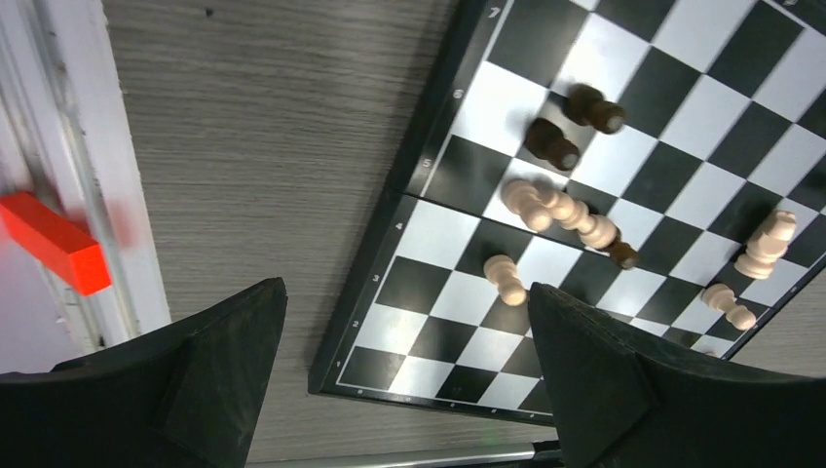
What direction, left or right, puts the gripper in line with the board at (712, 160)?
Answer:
Right.
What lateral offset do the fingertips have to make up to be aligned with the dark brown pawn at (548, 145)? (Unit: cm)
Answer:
Right: 5.9 centimetres.
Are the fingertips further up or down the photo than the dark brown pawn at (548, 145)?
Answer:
Down.
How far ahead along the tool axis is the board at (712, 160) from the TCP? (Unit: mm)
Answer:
Approximately 79 millimetres.
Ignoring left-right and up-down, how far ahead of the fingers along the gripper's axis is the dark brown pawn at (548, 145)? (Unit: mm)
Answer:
Approximately 56 millimetres.
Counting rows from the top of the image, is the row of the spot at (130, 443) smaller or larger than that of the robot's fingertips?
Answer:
Larger.
